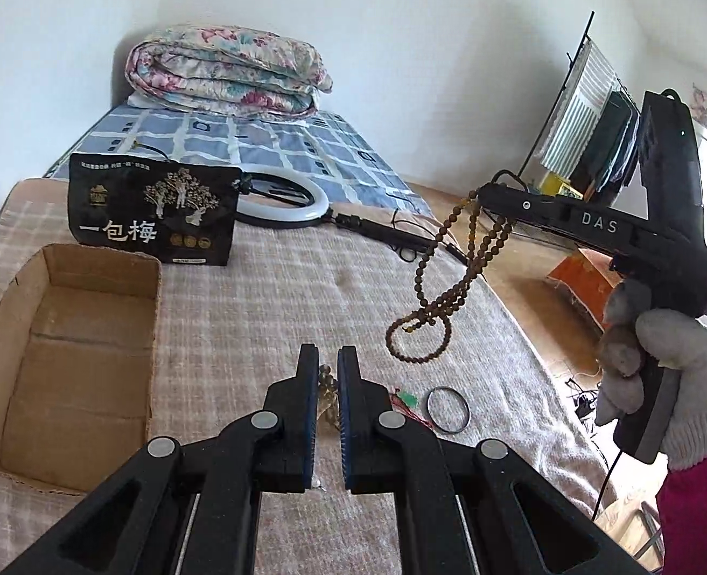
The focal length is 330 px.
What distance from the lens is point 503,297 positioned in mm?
1411

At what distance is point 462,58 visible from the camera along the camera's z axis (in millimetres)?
1527

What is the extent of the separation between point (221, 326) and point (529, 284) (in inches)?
65.63

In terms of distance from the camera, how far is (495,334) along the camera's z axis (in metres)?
0.562

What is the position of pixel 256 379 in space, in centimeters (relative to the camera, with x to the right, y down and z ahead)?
(-10.4, 10.0, 34.0)

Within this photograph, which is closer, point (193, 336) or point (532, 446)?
point (193, 336)

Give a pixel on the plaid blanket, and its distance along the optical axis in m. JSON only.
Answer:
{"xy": [270, 297], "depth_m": 0.435}

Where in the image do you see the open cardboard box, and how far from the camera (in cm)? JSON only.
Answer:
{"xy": [71, 357], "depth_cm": 24.5}

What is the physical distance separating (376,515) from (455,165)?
7.163ft

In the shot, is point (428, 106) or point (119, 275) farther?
point (428, 106)

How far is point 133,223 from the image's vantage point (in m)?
0.352

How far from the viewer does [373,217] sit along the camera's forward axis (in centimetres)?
72.1

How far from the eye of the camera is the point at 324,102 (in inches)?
59.73

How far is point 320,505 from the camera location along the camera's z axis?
26.2cm

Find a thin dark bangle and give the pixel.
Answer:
(448, 409)

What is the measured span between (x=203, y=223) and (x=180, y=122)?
2.285ft

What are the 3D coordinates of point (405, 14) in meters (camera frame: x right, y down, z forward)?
(0.304, -1.390, 1.268)

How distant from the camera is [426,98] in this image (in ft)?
5.472

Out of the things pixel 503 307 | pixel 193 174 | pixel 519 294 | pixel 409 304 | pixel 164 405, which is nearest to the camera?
pixel 164 405

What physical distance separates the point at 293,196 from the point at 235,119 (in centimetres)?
57.3
